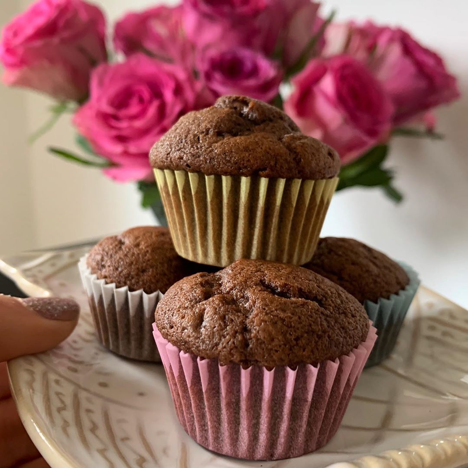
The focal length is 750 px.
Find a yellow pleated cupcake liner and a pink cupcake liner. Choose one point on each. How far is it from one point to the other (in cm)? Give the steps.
Yellow pleated cupcake liner: at (244, 216), depth ≈ 25.7 cm
Pink cupcake liner: at (261, 401), depth ≈ 21.9 cm
Gap in the image plane ≈ 5.4 cm
Depth gap = 25.7 − 21.9 = 3.8 cm
Straight-line distance = √(gap in the image plane² + depth gap²) = √(5.4² + 3.8²) = 6.6 cm
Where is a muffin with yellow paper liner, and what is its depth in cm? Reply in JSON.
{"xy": [244, 184], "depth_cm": 24.7}
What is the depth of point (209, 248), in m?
0.266
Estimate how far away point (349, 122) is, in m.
0.289
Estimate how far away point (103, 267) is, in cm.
27.4
